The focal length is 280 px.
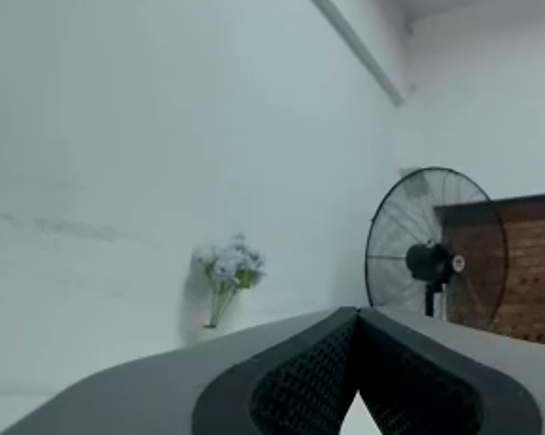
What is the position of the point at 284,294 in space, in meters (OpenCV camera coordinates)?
(0.032, 0.225, 0.852)

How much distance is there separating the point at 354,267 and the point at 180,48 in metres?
0.989

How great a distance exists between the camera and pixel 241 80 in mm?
765

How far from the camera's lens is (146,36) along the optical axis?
0.562 metres

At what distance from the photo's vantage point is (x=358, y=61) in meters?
1.341

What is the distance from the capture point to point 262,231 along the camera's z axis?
809mm

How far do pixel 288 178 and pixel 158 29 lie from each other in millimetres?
547

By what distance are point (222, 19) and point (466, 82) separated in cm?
174.9

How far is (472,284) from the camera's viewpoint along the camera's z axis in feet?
3.299

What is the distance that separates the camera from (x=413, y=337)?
0.269 feet

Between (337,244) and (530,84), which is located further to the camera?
(530,84)

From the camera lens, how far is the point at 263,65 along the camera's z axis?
828 millimetres

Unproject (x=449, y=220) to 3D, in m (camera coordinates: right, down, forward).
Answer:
(0.744, 0.033, 1.072)

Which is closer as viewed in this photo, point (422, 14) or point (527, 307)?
point (527, 307)

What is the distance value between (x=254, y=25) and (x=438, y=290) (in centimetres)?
120.2

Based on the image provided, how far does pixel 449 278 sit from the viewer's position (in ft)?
3.347

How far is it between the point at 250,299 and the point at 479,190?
1.034m

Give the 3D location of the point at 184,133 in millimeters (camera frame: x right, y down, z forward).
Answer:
(-206, -186, 646)

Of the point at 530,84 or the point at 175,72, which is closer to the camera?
the point at 175,72

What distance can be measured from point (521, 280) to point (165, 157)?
76.22 inches

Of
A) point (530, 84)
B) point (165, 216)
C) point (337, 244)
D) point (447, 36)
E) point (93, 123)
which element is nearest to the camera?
point (93, 123)

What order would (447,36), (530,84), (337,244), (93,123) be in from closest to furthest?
(93,123)
(337,244)
(530,84)
(447,36)

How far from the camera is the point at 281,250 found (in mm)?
857
